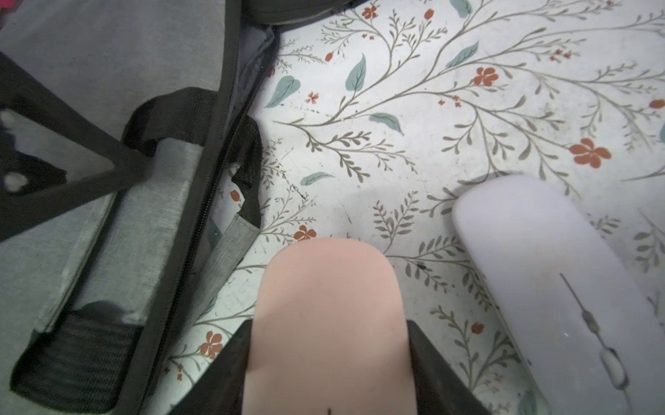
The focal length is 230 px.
The spot at column 500, row 36 sits 7 inches from the camera.
Between the flat white mouse located at column 533, row 259 and the floral mat located at column 467, row 107, the distance is 4 inches.
The estimated depth of the flat white mouse located at column 533, row 259 from the camera is 5 inches.
The estimated depth of the floral mat located at column 467, row 107 from the camera is 6 inches.
The estimated depth of the spot at column 63, row 363 from the camera is 5 inches.
In the real scene, the spot at column 407, row 305 and the spot at column 63, row 363 are separated by 7 inches, point to point.
The camera is separated from the spot at column 424, row 319 by 5 inches.
The camera is separated from the spot at column 407, row 305 by 5 inches.
